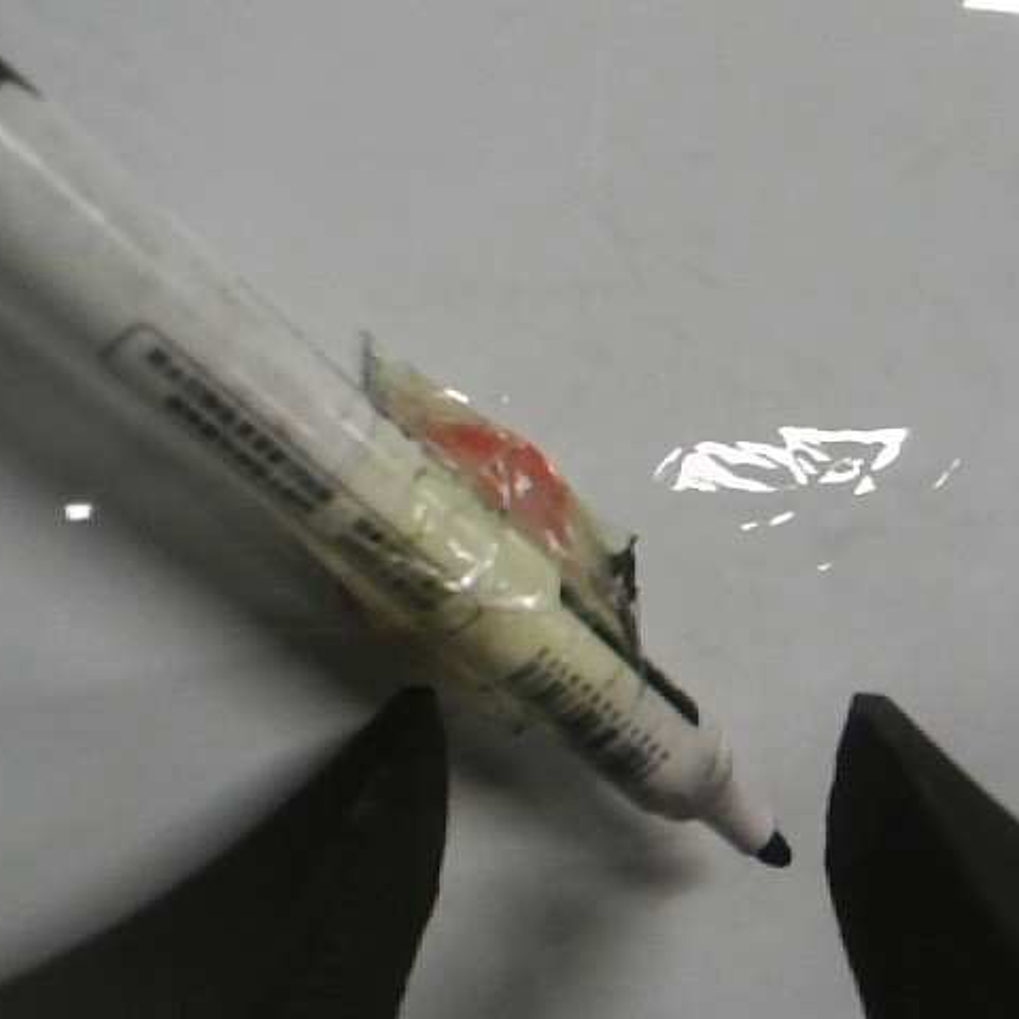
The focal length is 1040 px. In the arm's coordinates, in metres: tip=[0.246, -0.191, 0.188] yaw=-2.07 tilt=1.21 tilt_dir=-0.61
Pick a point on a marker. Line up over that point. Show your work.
Marker: at (395, 553)
Going straight down, the gripper lands at: (635, 779)
Offset right in the picture ≈ -0.032 m
Offset up in the picture ≈ 0.006 m
Picture right, in the arm's axes = (cos(yaw), sin(yaw)) = (cos(-2.07), sin(-2.07)) = (-0.479, -0.878)
Picture up, in the arm's axes = (-sin(yaw), cos(yaw)) = (0.878, -0.479)
Move = offset right × picture right + offset up × picture up = -0.032 × (-0.479, -0.878) + 0.006 × (0.878, -0.479) = (0.021, 0.025) m
Goal = tip + move = (0.246, -0.191) + (0.021, 0.025) = (0.267, -0.166) m
Distance to move = √(0.021² + 0.025²) = 0.033 m
Lined up before moving (within 0.02 m)? 0.033 ≥ 0.02, so no
